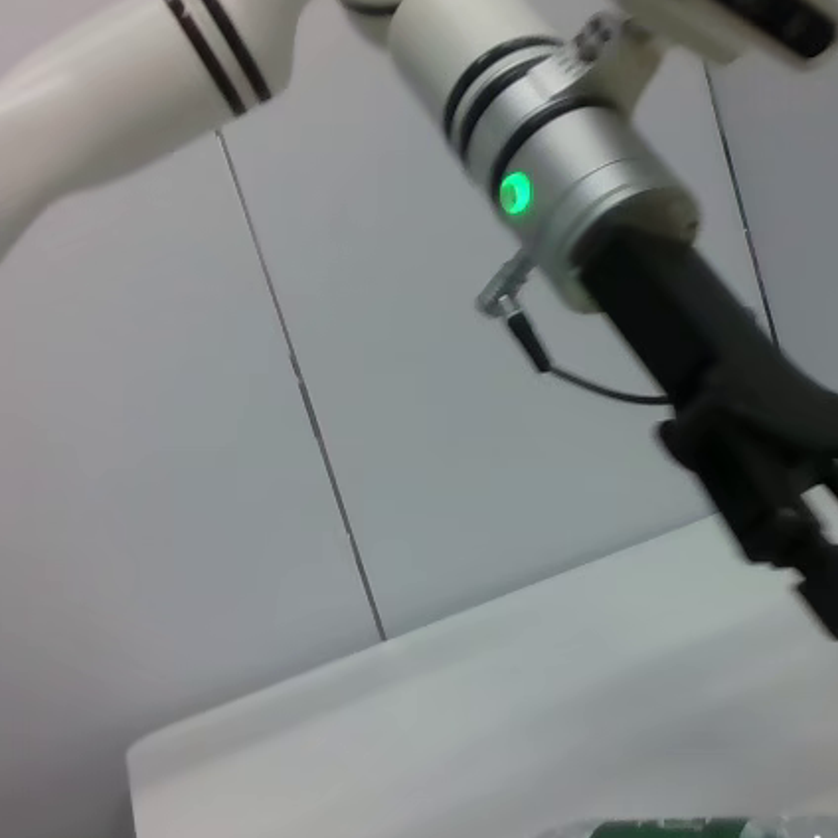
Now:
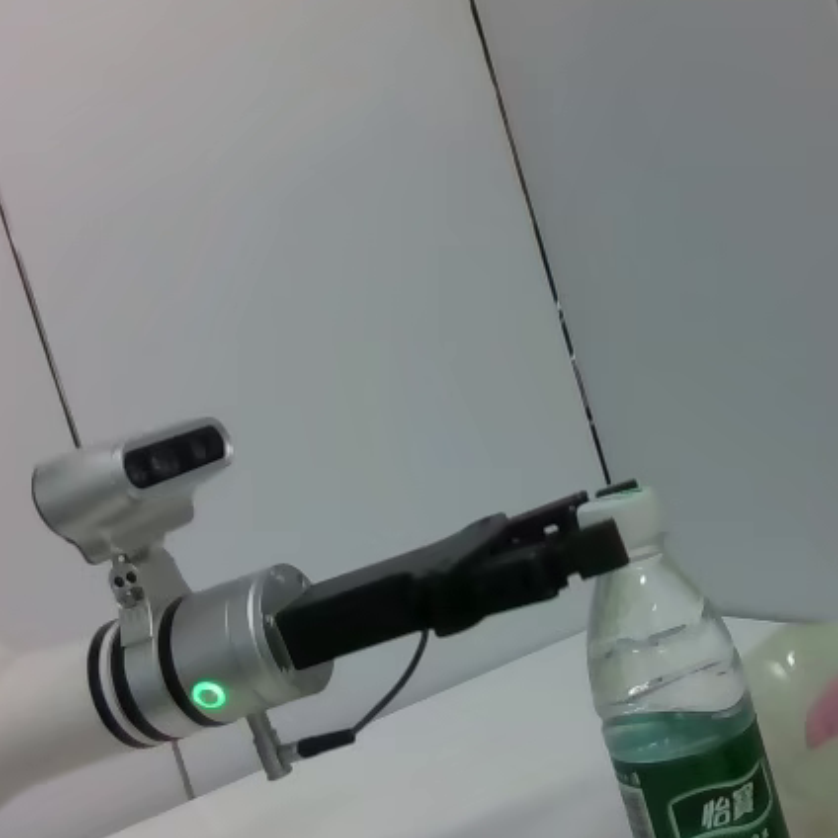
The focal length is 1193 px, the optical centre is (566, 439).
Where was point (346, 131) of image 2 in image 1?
out of view
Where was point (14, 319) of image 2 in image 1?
[219, 189]
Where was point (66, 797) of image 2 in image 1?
[274, 634]
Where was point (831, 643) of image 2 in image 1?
out of view
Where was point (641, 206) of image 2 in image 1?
[828, 69]
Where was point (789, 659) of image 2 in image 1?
out of view
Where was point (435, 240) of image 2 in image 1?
hidden
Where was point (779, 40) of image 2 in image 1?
out of view
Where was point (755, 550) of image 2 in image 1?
out of view
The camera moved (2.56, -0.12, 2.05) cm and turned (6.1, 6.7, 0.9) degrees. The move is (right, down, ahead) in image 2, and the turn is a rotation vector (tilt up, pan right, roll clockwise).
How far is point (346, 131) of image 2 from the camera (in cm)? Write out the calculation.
Match in image 1: out of view, so can't triangulate
Estimated depth: about 96.0 cm
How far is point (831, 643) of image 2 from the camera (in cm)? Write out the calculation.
Match in image 1: out of view, so can't triangulate
Estimated depth: about 65.3 cm
